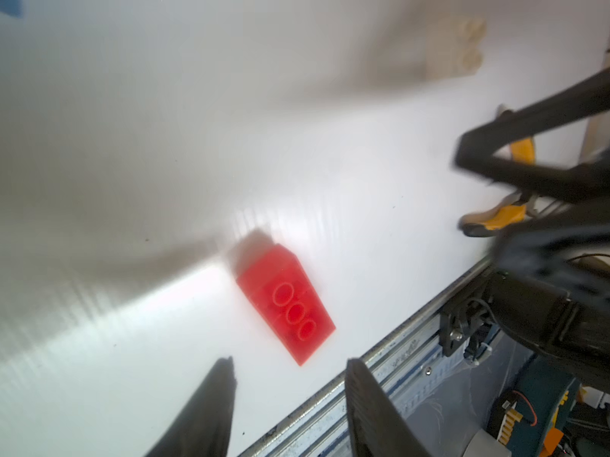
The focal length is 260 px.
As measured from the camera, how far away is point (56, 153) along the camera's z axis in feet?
0.288

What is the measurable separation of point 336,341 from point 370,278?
0.054 meters

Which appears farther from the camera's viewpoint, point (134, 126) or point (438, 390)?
point (438, 390)

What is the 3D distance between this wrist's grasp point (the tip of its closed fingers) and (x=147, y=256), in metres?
0.079

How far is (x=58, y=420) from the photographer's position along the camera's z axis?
0.110 metres

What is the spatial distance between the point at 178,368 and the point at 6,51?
0.462ft

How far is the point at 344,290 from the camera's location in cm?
19.5

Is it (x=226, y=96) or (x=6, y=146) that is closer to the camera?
(x=6, y=146)

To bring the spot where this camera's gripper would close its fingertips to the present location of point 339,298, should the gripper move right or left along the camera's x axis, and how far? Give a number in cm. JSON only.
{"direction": "right", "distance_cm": 3.0}

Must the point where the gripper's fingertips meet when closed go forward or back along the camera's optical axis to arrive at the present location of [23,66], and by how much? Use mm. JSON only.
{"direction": "back", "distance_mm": 17}

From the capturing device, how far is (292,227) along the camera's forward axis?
15.4cm

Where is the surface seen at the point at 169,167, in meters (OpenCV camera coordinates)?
(-0.060, -0.025, 0.109)

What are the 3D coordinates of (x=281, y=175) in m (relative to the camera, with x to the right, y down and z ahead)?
(-0.013, -0.028, 0.140)

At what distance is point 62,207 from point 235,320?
3.77 inches

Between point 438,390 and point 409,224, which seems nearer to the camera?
point 409,224

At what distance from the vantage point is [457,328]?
0.298m

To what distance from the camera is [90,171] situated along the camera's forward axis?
3.71 inches

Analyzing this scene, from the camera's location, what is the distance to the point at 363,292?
0.680 feet

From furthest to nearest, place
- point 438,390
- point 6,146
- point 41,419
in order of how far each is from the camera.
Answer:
point 438,390 > point 41,419 > point 6,146

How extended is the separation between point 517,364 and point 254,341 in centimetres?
60.2

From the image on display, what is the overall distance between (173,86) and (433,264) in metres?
0.252

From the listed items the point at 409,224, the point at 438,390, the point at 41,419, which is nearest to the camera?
the point at 41,419

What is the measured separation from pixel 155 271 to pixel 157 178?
1.63 inches

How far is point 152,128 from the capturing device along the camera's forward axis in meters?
0.102

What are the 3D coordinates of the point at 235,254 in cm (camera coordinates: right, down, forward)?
(-3.8, 1.3, 13.7)

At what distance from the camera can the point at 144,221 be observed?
10.9 cm

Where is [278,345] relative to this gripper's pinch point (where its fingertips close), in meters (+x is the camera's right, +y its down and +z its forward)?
(-0.013, 0.024, 0.077)
